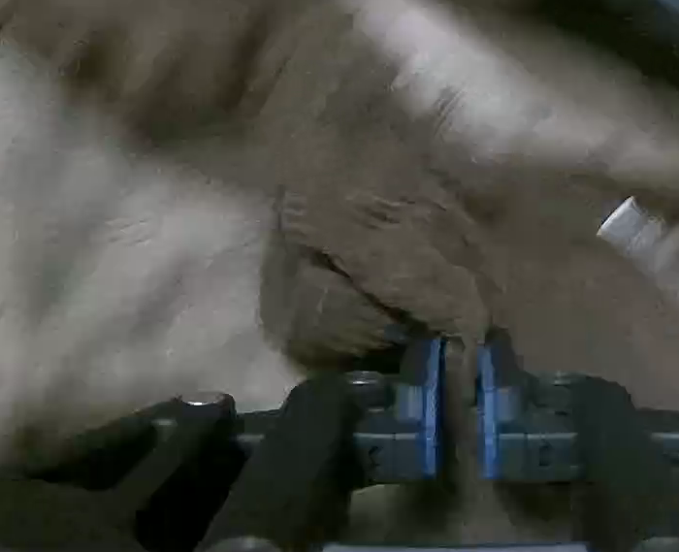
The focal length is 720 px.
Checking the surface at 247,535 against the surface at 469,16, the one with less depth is the surface at 247,535.
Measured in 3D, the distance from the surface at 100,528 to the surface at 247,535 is 1.4 cm.
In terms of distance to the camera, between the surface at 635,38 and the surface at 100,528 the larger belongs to the surface at 635,38.
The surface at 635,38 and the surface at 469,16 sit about 9.0 cm from each other.
